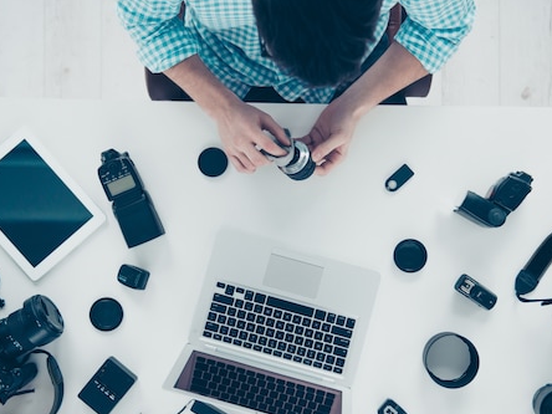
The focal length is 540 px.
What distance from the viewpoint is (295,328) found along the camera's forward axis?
110cm

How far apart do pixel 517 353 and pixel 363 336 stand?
32cm

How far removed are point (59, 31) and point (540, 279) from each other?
1.62 metres

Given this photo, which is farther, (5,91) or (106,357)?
(5,91)

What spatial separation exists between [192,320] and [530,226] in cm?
72

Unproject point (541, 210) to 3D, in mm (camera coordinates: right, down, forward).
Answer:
(541, 8, 1084)

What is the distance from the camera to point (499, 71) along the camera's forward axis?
5.70 ft

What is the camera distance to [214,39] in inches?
45.6

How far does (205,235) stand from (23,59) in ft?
3.70

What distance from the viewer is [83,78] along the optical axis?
180cm

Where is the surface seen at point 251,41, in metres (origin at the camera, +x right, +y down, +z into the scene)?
(-0.05, -0.34, 1.11)

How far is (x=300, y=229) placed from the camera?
1111 millimetres

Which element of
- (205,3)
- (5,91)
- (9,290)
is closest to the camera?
(205,3)

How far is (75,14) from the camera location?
5.89 ft

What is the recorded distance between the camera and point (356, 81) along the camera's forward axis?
1.14m

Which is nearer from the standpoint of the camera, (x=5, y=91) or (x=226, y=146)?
(x=226, y=146)

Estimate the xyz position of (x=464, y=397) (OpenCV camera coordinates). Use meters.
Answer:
(0.38, 0.39, 1.09)

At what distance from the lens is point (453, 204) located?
1.09m

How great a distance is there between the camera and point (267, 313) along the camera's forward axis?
111 cm

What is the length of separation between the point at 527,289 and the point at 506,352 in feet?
0.46

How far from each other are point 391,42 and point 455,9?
218mm

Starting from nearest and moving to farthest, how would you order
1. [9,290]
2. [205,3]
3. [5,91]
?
[205,3]
[9,290]
[5,91]
